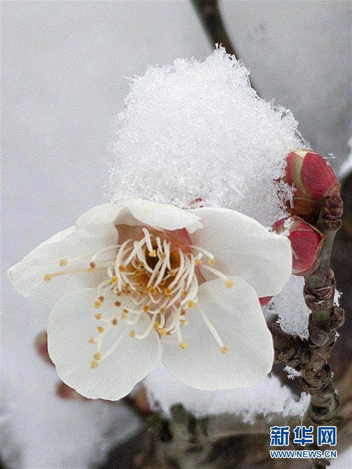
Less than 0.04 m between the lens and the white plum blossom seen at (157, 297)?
No

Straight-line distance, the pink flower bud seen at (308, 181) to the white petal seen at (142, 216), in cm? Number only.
1.7

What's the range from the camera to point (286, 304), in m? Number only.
0.094

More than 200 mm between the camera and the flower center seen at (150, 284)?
No

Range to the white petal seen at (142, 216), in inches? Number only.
2.7

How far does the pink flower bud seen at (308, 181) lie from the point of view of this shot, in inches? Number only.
2.9

